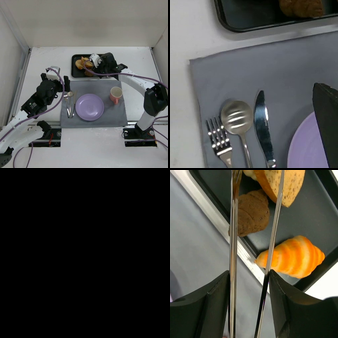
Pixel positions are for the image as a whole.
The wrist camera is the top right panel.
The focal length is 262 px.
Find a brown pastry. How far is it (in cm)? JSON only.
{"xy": [301, 1], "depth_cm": 42.4}
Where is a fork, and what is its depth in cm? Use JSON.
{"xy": [223, 146], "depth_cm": 37.0}
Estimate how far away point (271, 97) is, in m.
0.41
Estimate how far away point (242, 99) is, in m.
0.40
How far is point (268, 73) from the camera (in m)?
0.42
